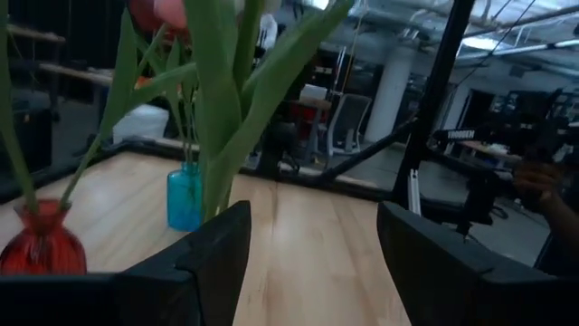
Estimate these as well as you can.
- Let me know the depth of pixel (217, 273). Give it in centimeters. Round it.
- It's roughly 7 centimeters from the lens.
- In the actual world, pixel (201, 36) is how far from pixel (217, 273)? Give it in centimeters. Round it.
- Approximately 7 centimeters.
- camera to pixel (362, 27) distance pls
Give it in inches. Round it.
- It's roughly 187 inches from the lens.
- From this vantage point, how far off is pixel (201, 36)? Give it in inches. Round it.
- Estimated at 4 inches.
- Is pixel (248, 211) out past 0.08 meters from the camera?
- Yes.
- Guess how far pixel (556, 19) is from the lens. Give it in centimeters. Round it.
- Somewhere near 399 centimeters.
